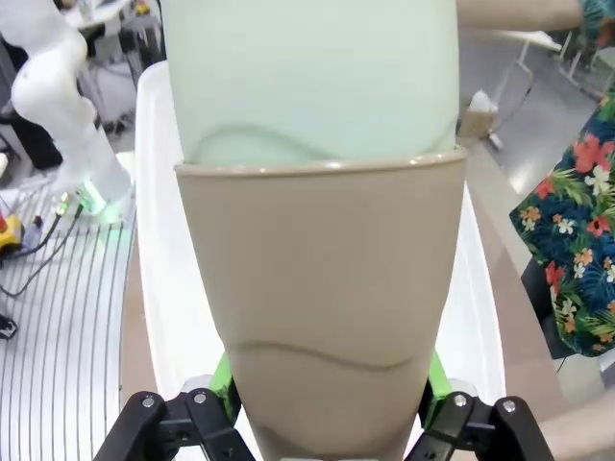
What's the distance from my viewpoint to the tan cup at (322, 317)? No need to be exact. Tell me briefly. The distance from the camera to the tan cup at (322, 317) is 3 inches.
Depth-wise, which is further back, pixel (527, 58) or pixel (308, 390)? Tell me briefly. Of the pair pixel (527, 58) and pixel (308, 390), the one farther out is pixel (527, 58).
Estimate depth: pixel (20, 158). No need to be exact. Tell me briefly. The distance from the camera to pixel (20, 158) is 73 inches.
Pixel (578, 72) further away than pixel (58, 49)? Yes
whats closer to the camera pixel (122, 59) or pixel (511, 372)
Tell me briefly. From the camera's viewpoint, the closer of pixel (122, 59) and pixel (511, 372) is pixel (511, 372).
Tell me how far it is between the tan cup at (322, 317) and pixel (122, 59). No need to be exact. Tell me briefly. The Euclidean distance from the tan cup at (322, 317) to pixel (122, 59) measures 98 inches.
